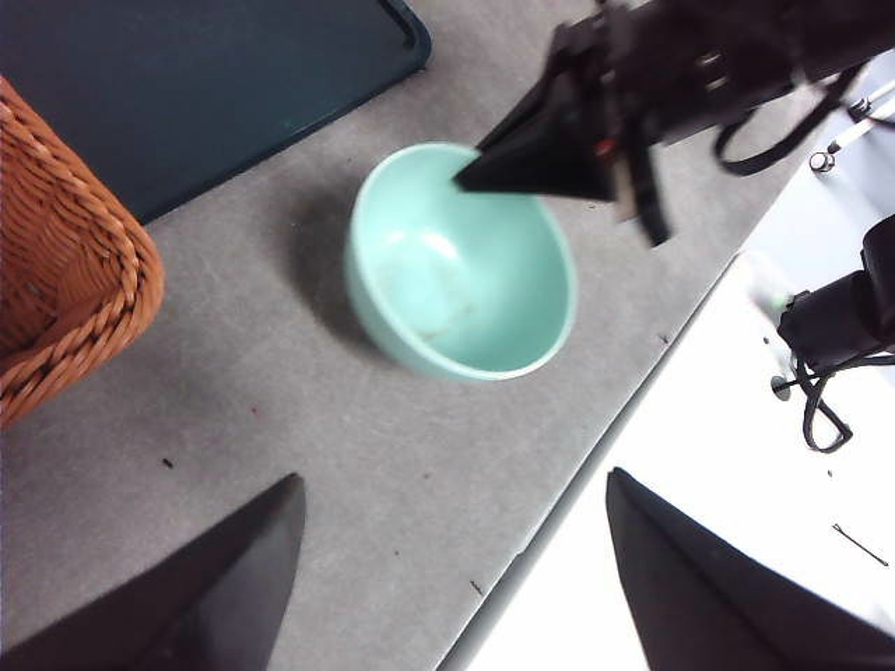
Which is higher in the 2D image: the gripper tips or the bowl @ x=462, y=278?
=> The bowl @ x=462, y=278.
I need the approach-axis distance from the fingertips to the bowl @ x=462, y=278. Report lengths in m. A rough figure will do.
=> Roughly 0.25 m.
